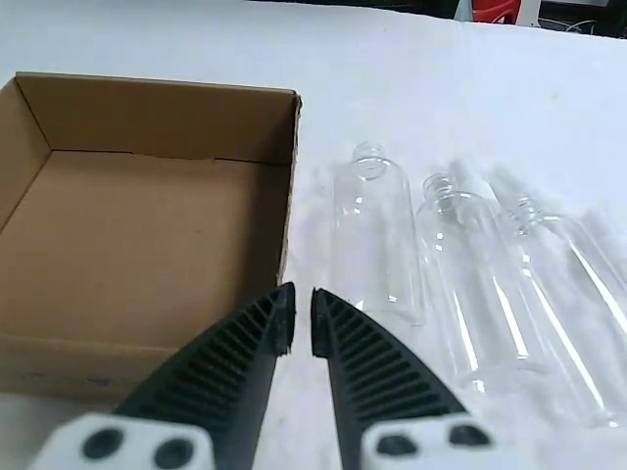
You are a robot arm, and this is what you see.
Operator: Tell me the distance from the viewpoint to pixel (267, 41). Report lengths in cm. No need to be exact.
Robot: Pixel (267, 41) appears at a camera distance of 37 centimetres.
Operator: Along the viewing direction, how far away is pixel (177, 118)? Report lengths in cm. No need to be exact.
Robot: The estimated depth of pixel (177, 118) from the camera is 25 centimetres.
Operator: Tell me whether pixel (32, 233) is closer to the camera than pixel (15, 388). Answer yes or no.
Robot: No.
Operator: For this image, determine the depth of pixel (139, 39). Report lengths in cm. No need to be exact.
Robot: The camera is separated from pixel (139, 39) by 37 centimetres.
